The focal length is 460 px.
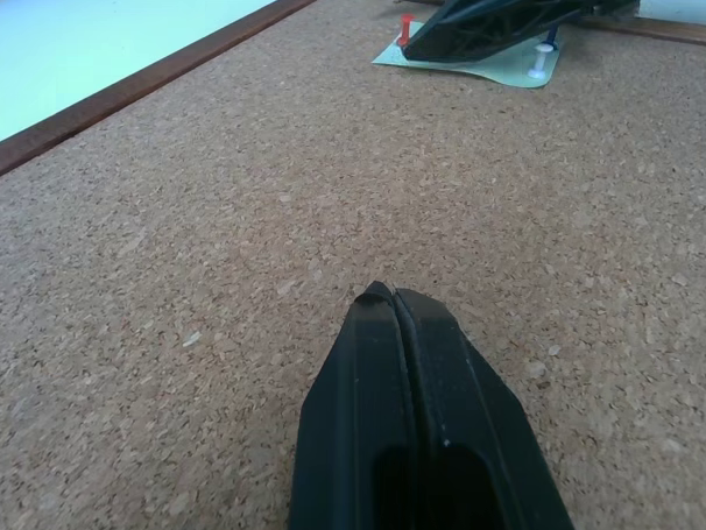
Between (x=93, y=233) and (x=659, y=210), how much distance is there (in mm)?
167

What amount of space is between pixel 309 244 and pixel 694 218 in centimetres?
11.0

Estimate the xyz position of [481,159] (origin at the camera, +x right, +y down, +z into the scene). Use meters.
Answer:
(0.043, -0.035, 0.152)

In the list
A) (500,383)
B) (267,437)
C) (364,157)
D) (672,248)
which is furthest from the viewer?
(364,157)

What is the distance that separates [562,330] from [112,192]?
141 mm

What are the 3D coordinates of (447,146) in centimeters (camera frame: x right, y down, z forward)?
(3.3, -4.1, 15.7)

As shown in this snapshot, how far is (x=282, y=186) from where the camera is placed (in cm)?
14.6

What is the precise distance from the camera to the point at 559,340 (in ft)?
0.34

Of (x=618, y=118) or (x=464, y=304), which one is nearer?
(x=464, y=304)

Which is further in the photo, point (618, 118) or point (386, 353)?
point (618, 118)

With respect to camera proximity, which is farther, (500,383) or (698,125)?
(698,125)

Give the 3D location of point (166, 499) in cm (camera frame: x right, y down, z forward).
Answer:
(-3.5, 4.4, 8.4)

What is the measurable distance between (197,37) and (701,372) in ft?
0.91

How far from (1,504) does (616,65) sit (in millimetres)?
248

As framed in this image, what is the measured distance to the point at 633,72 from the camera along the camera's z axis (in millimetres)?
188

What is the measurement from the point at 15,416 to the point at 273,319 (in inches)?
2.29

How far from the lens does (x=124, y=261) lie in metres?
0.13

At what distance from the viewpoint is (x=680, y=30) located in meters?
0.21

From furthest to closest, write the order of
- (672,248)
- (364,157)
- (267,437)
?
1. (364,157)
2. (672,248)
3. (267,437)

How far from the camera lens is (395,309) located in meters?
0.09

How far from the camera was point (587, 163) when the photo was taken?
14.8 centimetres

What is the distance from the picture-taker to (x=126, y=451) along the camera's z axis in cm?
9.1

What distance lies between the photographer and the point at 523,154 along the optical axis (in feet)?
0.50
